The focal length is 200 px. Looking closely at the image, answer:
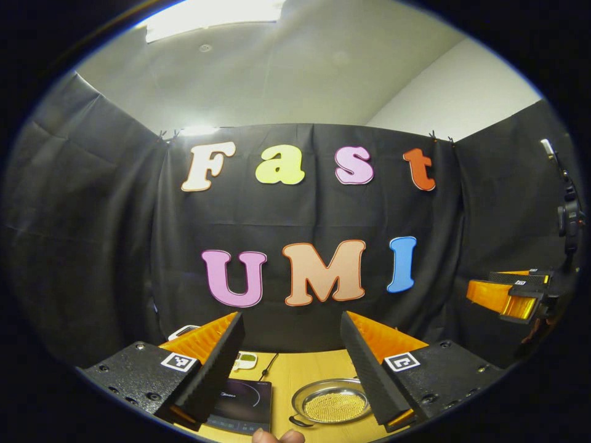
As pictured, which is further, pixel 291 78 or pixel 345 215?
pixel 291 78

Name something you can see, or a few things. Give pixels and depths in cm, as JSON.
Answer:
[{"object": "table", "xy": [308, 369], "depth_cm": 61.6}]

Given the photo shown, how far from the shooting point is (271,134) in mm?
928

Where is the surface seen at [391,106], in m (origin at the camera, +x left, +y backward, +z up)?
(-0.983, -1.500, 1.329)

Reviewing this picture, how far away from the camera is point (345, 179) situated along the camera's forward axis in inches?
33.53

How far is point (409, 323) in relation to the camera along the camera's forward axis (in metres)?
0.746

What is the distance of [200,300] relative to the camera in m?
0.796

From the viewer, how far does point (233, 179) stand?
2.877ft

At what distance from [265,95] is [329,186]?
167.1cm

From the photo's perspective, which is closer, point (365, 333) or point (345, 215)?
point (365, 333)

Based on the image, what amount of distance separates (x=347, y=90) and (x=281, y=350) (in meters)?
2.466

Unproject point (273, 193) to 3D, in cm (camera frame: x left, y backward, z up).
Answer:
(9.9, -85.3, 14.0)

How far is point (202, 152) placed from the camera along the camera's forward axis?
92.5 centimetres

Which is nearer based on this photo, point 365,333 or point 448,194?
point 365,333

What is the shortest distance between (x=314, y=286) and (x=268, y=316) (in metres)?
0.265

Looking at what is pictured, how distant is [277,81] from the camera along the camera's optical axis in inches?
58.12

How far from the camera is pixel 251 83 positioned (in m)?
1.495

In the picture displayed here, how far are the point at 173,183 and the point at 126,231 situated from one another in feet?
1.273
